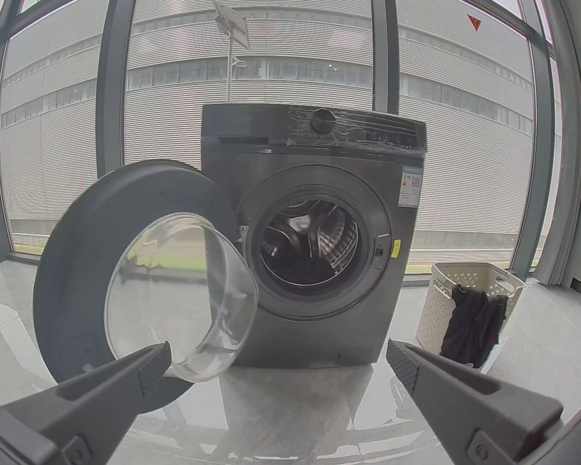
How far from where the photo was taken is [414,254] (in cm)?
139.6

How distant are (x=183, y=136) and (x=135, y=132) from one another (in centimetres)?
31.2

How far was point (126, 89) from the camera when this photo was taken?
0.97 metres

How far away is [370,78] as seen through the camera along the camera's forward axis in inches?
41.74

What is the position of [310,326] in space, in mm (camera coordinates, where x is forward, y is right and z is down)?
(688, 65, 295)

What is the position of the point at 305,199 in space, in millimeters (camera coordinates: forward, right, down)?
(573, 38, -82)

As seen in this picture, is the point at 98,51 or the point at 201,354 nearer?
the point at 201,354

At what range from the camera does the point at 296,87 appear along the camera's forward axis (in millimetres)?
1054

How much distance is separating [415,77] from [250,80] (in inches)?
36.22

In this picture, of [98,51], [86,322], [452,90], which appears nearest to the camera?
[86,322]

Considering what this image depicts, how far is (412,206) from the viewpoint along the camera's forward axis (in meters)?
0.59

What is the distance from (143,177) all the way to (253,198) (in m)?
0.32

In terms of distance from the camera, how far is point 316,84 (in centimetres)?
105.7

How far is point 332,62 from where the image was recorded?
102.6cm

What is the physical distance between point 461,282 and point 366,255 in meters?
0.65

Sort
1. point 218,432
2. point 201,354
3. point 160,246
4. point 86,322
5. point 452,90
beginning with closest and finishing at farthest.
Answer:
point 86,322
point 160,246
point 201,354
point 218,432
point 452,90

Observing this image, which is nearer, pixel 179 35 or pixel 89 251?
pixel 89 251

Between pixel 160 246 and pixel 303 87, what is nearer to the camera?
pixel 160 246

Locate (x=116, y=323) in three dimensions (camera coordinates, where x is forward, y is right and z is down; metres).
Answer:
(0.241, -0.228, 0.123)

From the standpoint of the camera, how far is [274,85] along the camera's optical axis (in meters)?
1.04

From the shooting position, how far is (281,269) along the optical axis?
682 mm

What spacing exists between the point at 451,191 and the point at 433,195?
0.15m

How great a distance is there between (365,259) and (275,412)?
1.758ft
